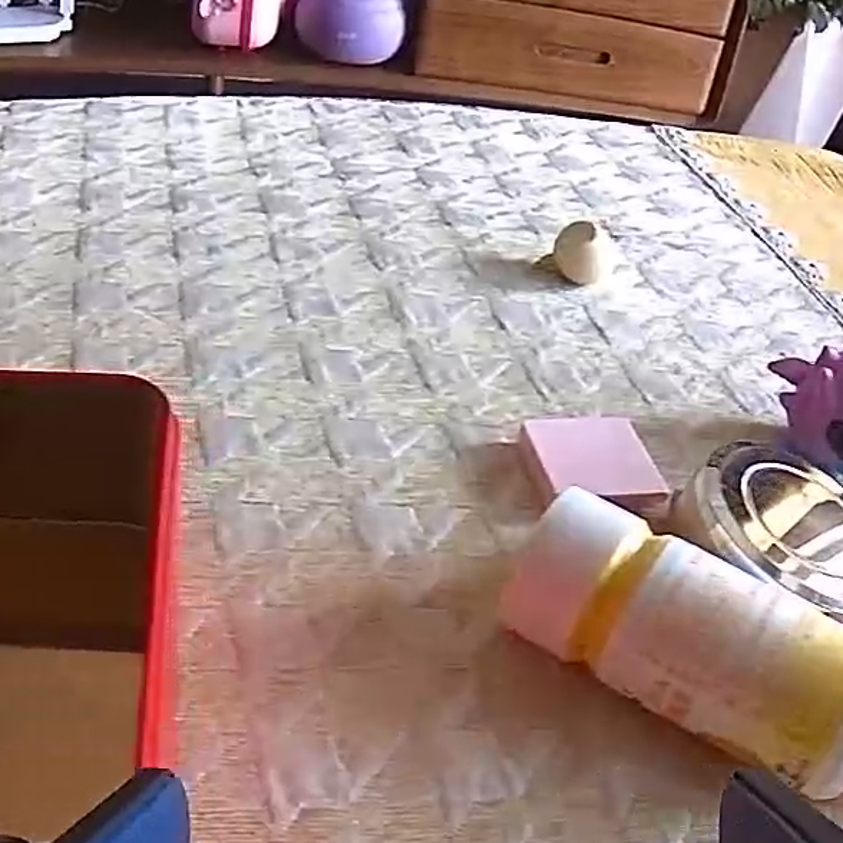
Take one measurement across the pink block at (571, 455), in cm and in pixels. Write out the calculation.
Physical span ≈ 5.2 cm
Endpoints: (517, 444), (663, 474)
Apparent span = √((663 − 517)² + (474 − 444)²) = 149 px
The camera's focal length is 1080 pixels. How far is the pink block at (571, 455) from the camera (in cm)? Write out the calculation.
Depth = focal length × physical span ÷ apparent span = 1080 × 5.2 ÷ 149 = 37.7 cm
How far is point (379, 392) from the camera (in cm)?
39.6
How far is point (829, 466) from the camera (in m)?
0.390
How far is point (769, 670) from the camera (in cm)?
26.5
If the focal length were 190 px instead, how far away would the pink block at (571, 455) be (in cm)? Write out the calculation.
Depth = focal length × physical span ÷ apparent span = 190 × 5.2 ÷ 149 = 6.6 cm
